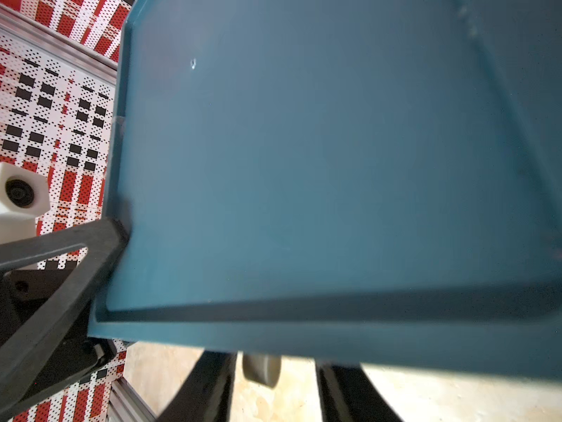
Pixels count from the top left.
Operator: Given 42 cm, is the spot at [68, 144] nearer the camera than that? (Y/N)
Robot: N
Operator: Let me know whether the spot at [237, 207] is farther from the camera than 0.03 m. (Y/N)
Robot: Y
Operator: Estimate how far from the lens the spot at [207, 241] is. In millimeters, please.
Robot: 77 mm
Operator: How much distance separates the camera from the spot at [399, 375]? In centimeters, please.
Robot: 23 cm
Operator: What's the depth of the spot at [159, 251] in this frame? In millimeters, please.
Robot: 96 mm
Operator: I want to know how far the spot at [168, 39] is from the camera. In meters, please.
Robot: 0.13 m
